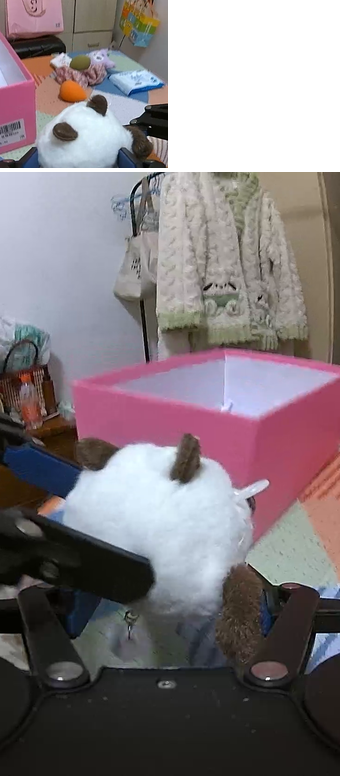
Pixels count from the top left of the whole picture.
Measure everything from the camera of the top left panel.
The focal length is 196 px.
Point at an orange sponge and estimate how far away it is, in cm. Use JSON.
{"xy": [71, 91], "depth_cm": 36.9}
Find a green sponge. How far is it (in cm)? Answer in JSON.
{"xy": [80, 62], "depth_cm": 42.0}
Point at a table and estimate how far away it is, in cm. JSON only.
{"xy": [49, 80], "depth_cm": 44.9}
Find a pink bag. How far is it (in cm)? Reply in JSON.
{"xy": [33, 12], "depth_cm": 96.9}
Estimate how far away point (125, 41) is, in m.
1.335
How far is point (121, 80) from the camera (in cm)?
44.2
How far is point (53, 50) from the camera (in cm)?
104.4
